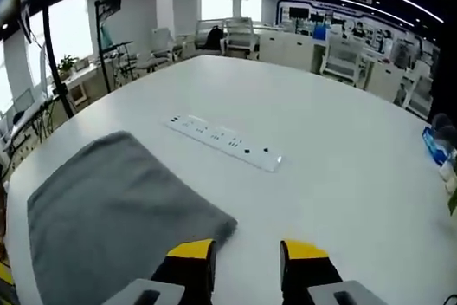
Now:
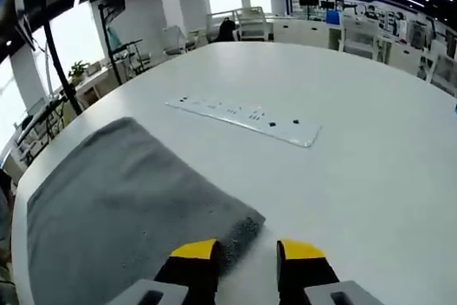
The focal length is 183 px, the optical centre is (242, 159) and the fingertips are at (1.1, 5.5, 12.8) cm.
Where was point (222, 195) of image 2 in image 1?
[208, 205]
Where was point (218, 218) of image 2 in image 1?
[207, 221]
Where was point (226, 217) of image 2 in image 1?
[212, 221]
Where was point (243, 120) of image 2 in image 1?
[224, 146]
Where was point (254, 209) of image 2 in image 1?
[232, 217]
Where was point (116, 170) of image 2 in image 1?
[117, 181]
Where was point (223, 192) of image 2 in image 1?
[209, 203]
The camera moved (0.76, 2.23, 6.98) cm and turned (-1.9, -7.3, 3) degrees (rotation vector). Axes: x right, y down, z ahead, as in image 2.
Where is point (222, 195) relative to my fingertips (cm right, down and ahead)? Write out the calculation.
Match in image 1: (208, 205)
Lens distortion: small
Corrected for the turn = (208, 205) rotated by (1.9, 7.3, -3) degrees = (234, 199)
Shift in x = 234 − 222 = 12 px
Pixels from centre = 234 − 242 = -8 px
Depth = (focal length × move right − pixels from centre × move ahead) ÷ shift = (183 × 0.76 − (-8) × 6.98) ÷ 12 = (139.08 − (-55.84)) ÷ 12 = 194.92 ÷ 12 = 16.2 cm
Right of the camera = (x − centre x) × depth ÷ focal length = (222 − 242) × 16.2 ÷ 183 = -1.8 cm
Down from the camera = (y − centre y) × depth ÷ focal length = (195 − 159) × 16.2 ÷ 183 = 3.2 cm
Offset = (right, down, depth) − fingertips = (-1.8, 3.2, 16.2) − (1.1, 5.5, 12.8) = (-2.9, -2.3, 3.4) cm
Is that point where the fingertips would close? no
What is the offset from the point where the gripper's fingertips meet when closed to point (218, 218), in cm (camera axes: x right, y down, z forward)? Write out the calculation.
Match in image 1: (207, 221)
Lens distortion: too large to triangulate
Depth by eye ≈ 15.1 cm
Right of the camera ≈ -2.0 cm
Down from the camera ≈ 5.1 cm
Offset = (right, down, depth) − fingertips = (-2.0, 5.1, 15.1) − (1.1, 5.5, 12.8) = (-3.1, -0.4, 2.3) cm
Is that point where the fingertips would close? no
